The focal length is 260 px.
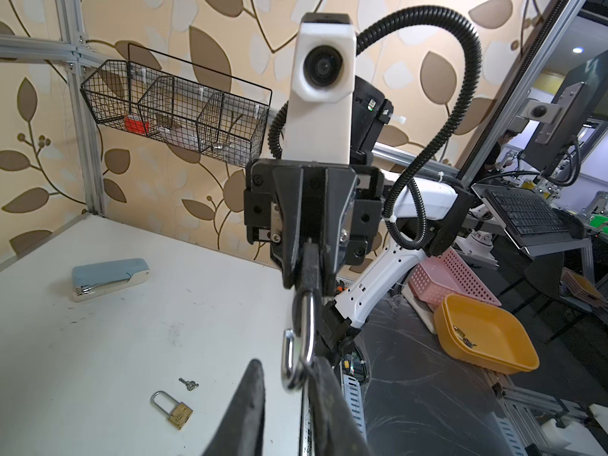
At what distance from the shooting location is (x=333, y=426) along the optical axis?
64 millimetres

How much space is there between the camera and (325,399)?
73 millimetres

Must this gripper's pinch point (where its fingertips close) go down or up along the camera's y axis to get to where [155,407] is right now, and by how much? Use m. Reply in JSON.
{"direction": "down", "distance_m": 0.239}

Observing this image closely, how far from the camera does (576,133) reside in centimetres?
47.7

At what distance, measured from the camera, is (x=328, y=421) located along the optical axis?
6.6cm

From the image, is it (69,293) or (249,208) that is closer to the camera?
(249,208)

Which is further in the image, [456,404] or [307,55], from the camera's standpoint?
[456,404]

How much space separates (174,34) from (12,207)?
0.533 m

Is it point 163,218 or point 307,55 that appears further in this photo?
point 163,218

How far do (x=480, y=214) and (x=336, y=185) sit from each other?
78.2 cm

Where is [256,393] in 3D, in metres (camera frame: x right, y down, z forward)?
(-0.014, 0.045, 0.074)

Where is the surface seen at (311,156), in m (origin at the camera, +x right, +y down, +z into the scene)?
(0.005, -0.047, 0.179)

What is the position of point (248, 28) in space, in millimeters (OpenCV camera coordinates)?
(-129, -427, 576)

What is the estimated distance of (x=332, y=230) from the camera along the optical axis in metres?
0.130

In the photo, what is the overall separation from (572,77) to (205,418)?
1.019 meters

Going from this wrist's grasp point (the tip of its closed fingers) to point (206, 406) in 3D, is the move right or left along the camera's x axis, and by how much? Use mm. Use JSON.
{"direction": "left", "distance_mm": 172}

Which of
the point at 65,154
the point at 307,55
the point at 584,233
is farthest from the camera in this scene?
the point at 584,233

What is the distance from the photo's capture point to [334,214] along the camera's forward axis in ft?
0.448

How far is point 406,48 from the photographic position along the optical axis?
58.2cm

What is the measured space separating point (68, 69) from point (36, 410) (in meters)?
0.694

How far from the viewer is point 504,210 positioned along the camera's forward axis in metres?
0.615

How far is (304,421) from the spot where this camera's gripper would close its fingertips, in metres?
0.486

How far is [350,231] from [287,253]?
0.082 m

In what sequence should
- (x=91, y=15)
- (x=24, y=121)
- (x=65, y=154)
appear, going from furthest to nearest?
(x=65, y=154) → (x=91, y=15) → (x=24, y=121)

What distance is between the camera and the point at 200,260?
730 mm

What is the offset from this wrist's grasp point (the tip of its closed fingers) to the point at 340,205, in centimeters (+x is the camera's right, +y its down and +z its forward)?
(2.6, -6.3, 4.9)

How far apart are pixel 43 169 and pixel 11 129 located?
113 mm
